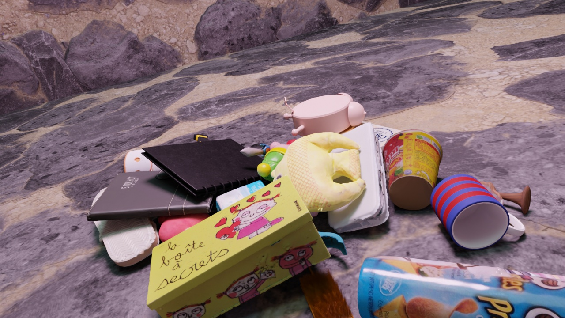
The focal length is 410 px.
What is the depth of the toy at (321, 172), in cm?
65.4
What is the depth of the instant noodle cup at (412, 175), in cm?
66.6
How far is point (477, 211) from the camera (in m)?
0.514
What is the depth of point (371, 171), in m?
0.646
